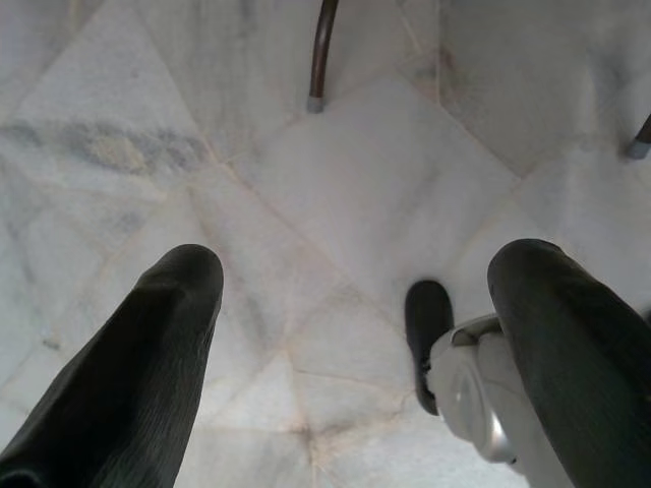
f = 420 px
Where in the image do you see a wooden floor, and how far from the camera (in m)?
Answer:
I can't answer that: there isn't a wooden floor in the photo.
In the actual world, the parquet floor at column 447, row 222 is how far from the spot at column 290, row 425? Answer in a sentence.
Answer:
I'd need a view that shows the parquet floor, and this one doesn't.
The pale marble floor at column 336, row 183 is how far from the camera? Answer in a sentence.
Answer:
Relative to the camera, the pale marble floor at column 336, row 183 sits at a depth of 0.614 metres.
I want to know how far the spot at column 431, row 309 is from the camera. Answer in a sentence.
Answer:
In camera coordinates, the spot at column 431, row 309 has a depth of 0.563 metres.
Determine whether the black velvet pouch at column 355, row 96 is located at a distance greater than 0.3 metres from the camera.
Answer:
No black velvet pouch in view, so I can't say.
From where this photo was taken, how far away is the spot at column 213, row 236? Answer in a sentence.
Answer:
The camera is separated from the spot at column 213, row 236 by 0.633 metres.
